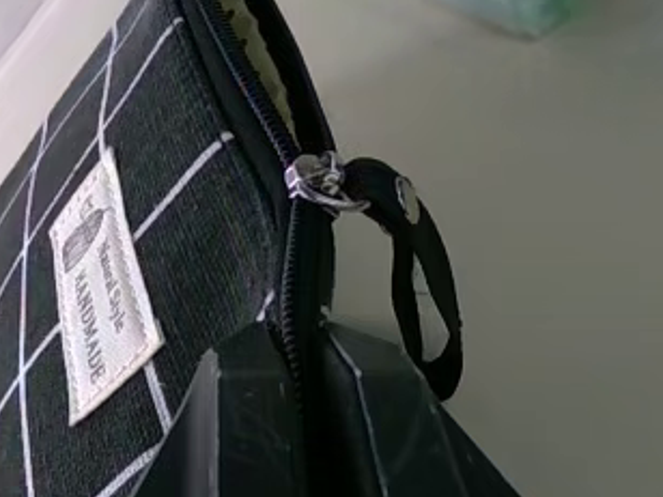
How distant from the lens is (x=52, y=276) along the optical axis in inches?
6.33

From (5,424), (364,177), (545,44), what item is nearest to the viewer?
(364,177)

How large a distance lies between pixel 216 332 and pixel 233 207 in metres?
0.02

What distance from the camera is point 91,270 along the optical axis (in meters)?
0.15

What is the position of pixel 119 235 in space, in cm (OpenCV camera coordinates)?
(-3.7, -0.2, 14.6)

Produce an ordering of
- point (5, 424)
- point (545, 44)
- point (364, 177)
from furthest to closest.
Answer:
1. point (545, 44)
2. point (5, 424)
3. point (364, 177)

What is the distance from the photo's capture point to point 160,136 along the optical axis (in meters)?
0.15

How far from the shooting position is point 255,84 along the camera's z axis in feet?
0.44

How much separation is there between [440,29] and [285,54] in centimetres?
11.2

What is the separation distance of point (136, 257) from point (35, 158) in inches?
3.04

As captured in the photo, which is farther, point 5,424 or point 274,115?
point 5,424

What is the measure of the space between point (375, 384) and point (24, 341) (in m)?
0.11

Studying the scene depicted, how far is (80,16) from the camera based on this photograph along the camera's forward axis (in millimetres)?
333

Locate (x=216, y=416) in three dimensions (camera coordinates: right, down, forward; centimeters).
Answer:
(-1.0, 1.4, 6.9)

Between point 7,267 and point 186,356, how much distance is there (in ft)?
0.27

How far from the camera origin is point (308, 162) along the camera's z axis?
0.389 ft

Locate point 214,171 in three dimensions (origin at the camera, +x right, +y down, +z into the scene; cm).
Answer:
(-1.8, -1.2, 13.0)

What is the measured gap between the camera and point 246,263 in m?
0.12

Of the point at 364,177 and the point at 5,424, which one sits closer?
the point at 364,177

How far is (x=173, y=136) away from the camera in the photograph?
143 millimetres

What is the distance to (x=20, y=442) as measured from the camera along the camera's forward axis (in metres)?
0.15

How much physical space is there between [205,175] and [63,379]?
0.149 ft
